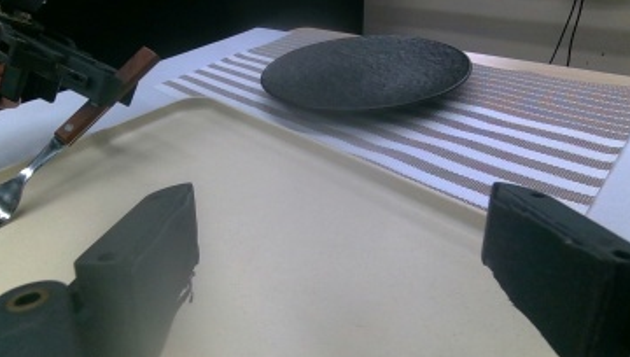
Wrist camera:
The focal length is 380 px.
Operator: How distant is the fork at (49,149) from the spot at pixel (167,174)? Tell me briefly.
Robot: Looks like 0.094 meters.
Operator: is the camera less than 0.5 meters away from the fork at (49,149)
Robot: yes
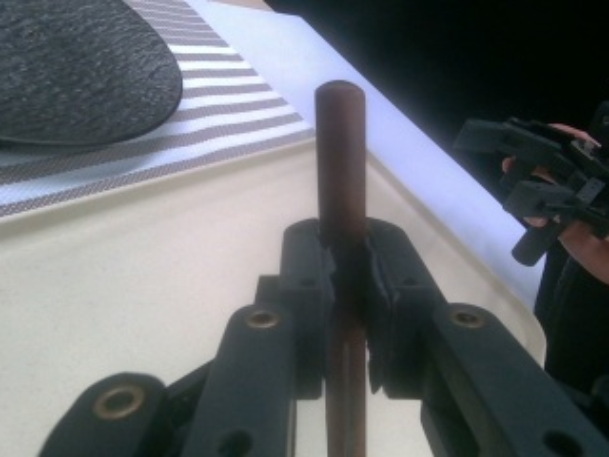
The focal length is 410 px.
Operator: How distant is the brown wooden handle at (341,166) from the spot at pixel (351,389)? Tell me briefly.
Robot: Looks like 0.050 meters.
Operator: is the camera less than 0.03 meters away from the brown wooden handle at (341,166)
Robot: no
